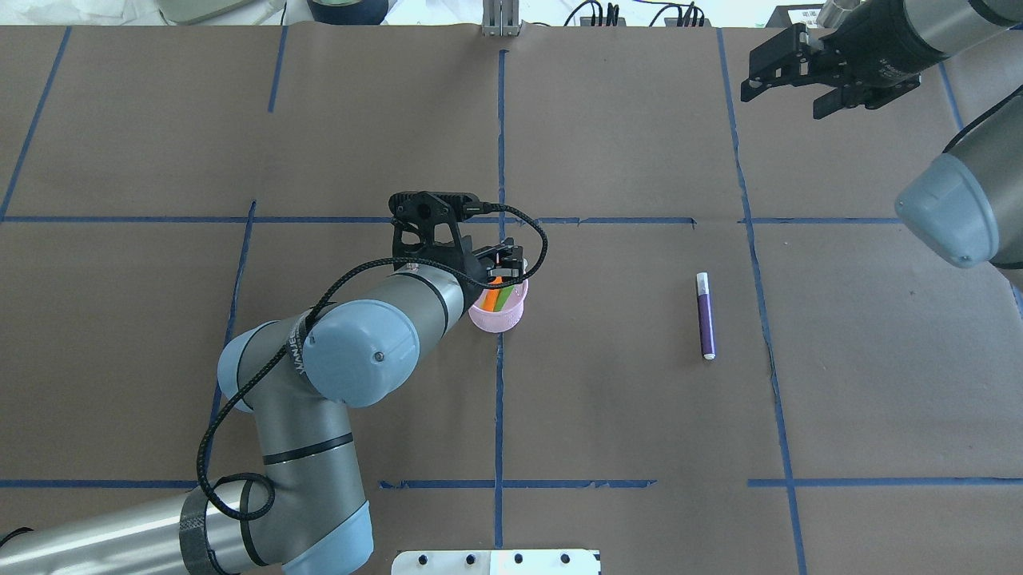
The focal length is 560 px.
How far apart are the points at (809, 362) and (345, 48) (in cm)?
94.3
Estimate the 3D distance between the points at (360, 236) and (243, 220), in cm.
19.1
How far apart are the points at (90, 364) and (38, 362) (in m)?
0.074
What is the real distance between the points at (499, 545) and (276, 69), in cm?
87.3
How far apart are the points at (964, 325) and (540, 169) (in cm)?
69.1
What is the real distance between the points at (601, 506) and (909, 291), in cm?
57.9
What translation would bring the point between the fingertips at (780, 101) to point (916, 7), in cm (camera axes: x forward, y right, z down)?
-18.6, 1.1, -0.7
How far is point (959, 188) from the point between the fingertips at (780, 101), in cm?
24.8
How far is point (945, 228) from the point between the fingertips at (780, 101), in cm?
25.9
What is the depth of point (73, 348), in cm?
82.0
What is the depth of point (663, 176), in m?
0.929
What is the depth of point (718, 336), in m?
0.831
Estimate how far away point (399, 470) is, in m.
0.760
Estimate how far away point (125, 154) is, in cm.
93.4
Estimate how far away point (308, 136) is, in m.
0.947
